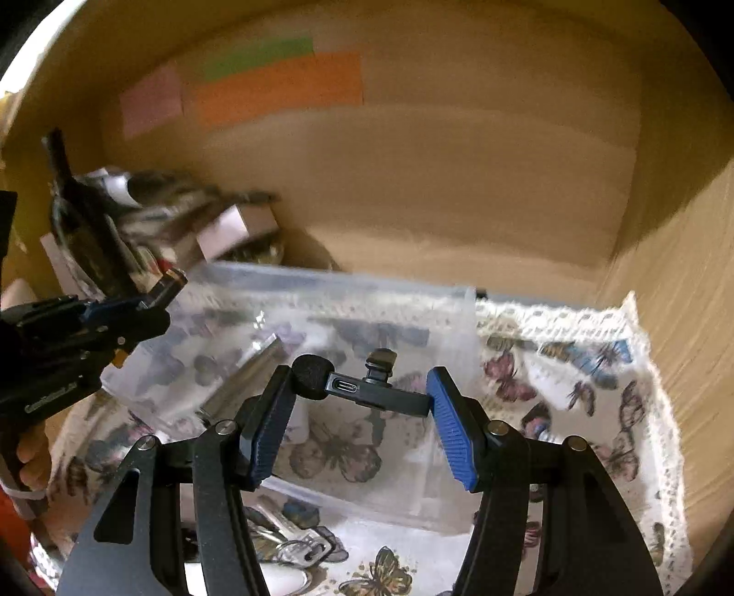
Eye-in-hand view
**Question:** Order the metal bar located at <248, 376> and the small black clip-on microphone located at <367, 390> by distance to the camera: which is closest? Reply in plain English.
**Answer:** The nearer to the camera, of the metal bar located at <248, 376> and the small black clip-on microphone located at <367, 390>, is the small black clip-on microphone.

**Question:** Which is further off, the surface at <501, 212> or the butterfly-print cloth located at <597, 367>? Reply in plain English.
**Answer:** Comparing how far the surface at <501, 212> and the butterfly-print cloth located at <597, 367> are from the camera, the farther is the surface at <501, 212>.

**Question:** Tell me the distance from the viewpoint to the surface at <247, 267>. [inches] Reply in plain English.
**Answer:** The camera sees the surface at <247, 267> at a depth of 9.4 inches.

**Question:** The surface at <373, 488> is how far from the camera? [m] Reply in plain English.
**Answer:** Measured from the camera, the surface at <373, 488> is 0.158 metres away.

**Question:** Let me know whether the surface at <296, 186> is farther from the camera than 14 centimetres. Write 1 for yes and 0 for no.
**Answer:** 1

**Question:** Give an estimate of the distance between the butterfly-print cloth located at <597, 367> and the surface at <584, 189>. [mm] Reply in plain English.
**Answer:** The distance separating the butterfly-print cloth located at <597, 367> and the surface at <584, 189> is roughly 189 millimetres.

